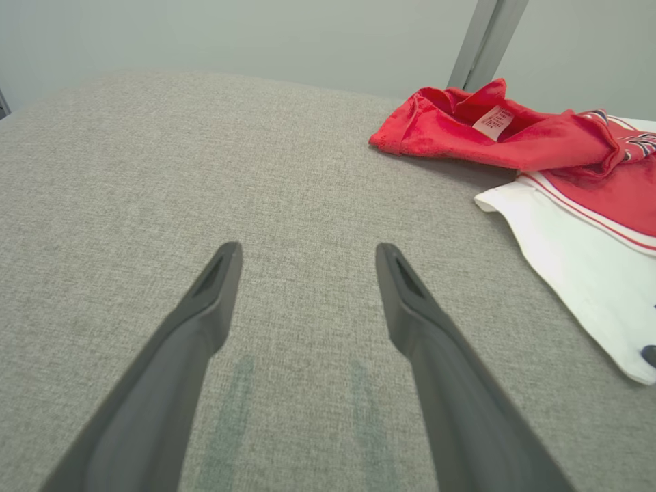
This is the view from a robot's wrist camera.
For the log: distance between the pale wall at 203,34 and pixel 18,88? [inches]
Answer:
The 3D distance between the pale wall at 203,34 and pixel 18,88 comes to 18.2 in.
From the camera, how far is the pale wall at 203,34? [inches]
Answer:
The pale wall at 203,34 lies at roughly 22.9 in from the camera.
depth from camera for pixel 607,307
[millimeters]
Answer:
Relative to the camera, pixel 607,307 sits at a depth of 188 mm.
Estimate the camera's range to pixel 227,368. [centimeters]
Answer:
The range from the camera to pixel 227,368 is 13.8 cm.
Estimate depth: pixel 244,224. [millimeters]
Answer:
The camera sees pixel 244,224 at a depth of 192 mm.
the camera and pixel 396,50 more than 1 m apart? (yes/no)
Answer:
No.
